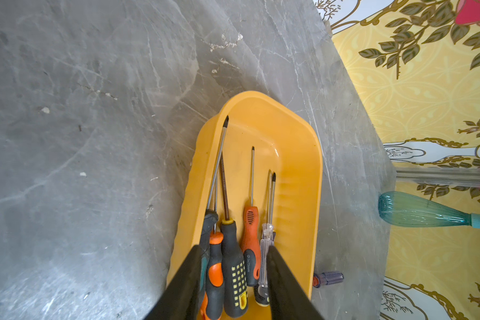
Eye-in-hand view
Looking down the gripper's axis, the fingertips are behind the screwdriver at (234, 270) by 5.9 cm.
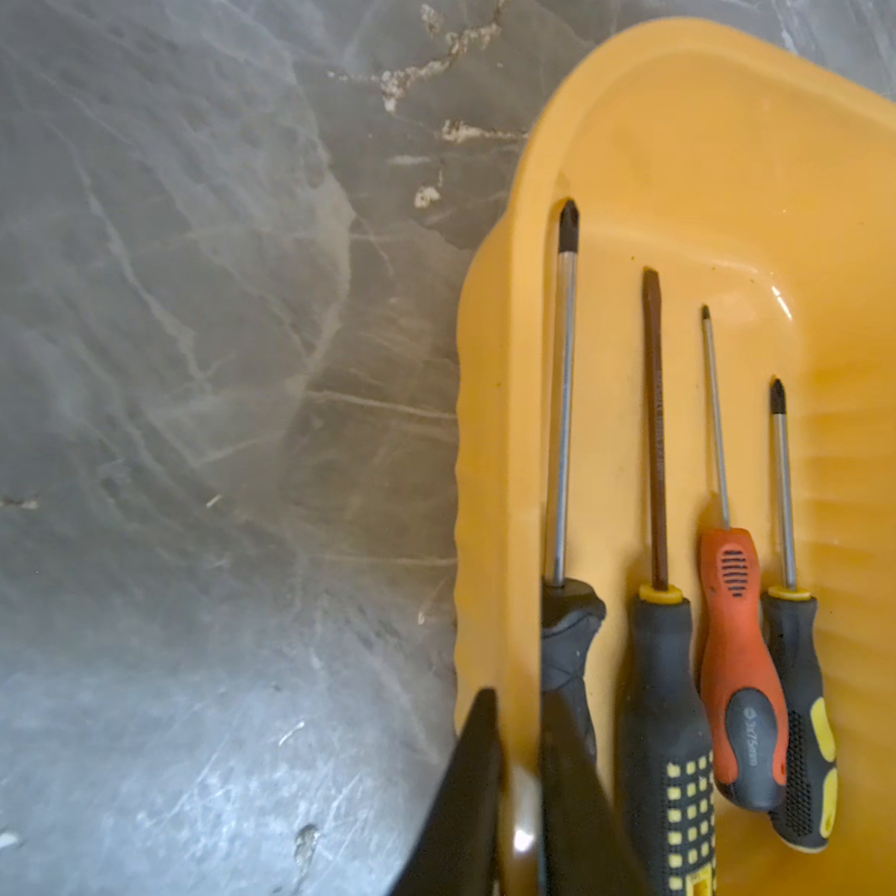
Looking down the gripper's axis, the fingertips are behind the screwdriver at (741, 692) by 4.7 cm.
